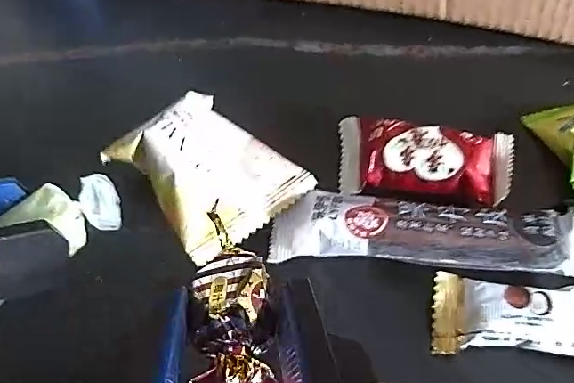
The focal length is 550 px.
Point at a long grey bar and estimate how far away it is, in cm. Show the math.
Position in the image: (428, 230)
Edge pixels: (428, 267), (431, 204)
Span in the image = sqrt((431 - 428)**2 + (267 - 204)**2) = 63 px
Physical span ~ 2.0 cm
Depth = focal length * physical span / span in the image = 550 * 2.0 / 63 = 17.5 cm
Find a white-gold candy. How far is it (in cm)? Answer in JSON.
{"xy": [512, 316], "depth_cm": 14.4}
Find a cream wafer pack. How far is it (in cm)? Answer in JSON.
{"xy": [214, 169], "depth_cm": 17.9}
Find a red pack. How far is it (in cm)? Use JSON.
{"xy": [423, 159], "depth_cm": 17.7}
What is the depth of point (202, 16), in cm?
28.3
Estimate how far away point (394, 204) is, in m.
0.172
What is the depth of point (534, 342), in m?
0.140
